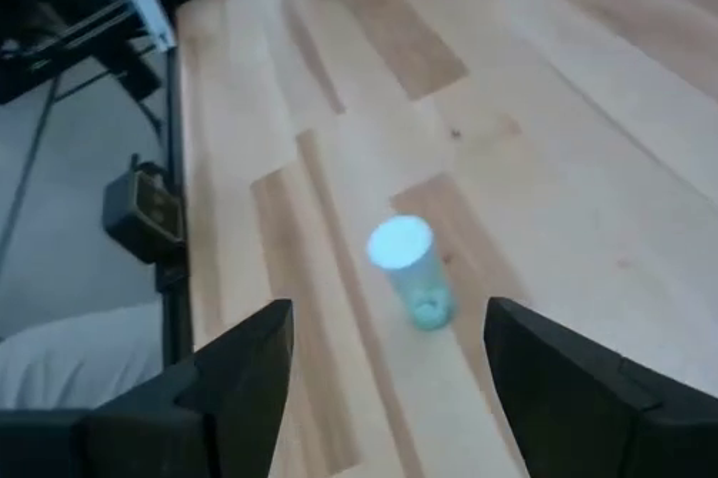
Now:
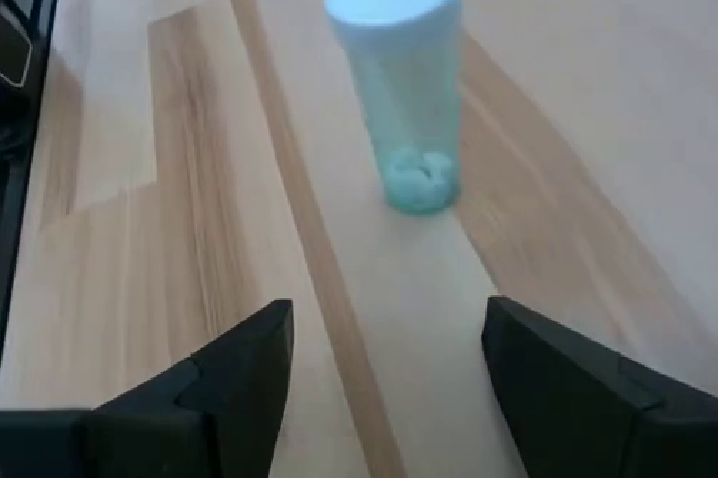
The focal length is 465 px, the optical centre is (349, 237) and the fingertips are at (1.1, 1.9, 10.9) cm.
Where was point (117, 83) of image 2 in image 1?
[237, 232]
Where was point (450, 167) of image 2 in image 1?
[446, 298]
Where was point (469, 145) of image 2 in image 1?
[459, 280]
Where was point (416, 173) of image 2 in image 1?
[426, 306]
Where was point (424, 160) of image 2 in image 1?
[431, 296]
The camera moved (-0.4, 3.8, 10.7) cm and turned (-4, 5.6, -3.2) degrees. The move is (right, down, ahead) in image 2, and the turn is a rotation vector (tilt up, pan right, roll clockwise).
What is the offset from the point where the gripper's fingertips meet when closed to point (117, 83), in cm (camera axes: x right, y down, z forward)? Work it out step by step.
In image 1: (237, 232)
Lens distortion: small
Without the rotation = (237, 232) rotated by (4, -5.6, 3.2) degrees = (188, 191)
Disparity in y = 191 - 83 = 108 px
Pixels from centre = 191 - 237 = -46 px
Depth = (focal length × move down - pixels from centre × move ahead) / disparity = (465 × 3.8 - (-46) × 10.7) / 108 = (1767 - (-492.2)) / 108 = 2259.2 / 108 = 20.9 cm
Right of the camera = (x - centre x) × depth / focal length = (117 - 349) × 20.9 / 465 = -10.4 cm
Down from the camera = (y - centre y) × depth / focal length = (83 - 237) × 20.9 / 465 = -6.9 cm
From the fingertips = (right, down, depth) - fingertips = (-10.4, -6.9, 20.9) - (1.1, 1.9, 10.9) = (-11.5, -8.8, 10.0) cm
Is that point where the fingertips would close? no
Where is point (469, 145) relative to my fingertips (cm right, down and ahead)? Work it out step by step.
In image 1: (459, 280)
Lens distortion: small
Without the rotation = (459, 280) rotated by (4, -5.6, 3.2) degrees = (410, 252)
Disparity in y = 252 - 145 = 107 px
Pixels from centre = 252 - 237 = 15 px
Depth = (focal length × move down - pixels from centre × move ahead) / disparity = (465 × 3.8 - 15 × 10.7) / 107 = (1767 - 160.5) / 107 = 1606.5 / 107 = 15.0 cm
Right of the camera = (x - centre x) × depth / focal length = (469 - 349) × 15.0 / 465 = 3.9 cm
Down from the camera = (y - centre y) × depth / focal length = (145 - 237) × 15.0 / 465 = -3.0 cm
From the fingertips = (right, down, depth) - fingertips = (3.9, -3.0, 15.0) - (1.1, 1.9, 10.9) = (2.8, -4.9, 4.1) cm
Is that point where the fingertips would close? no
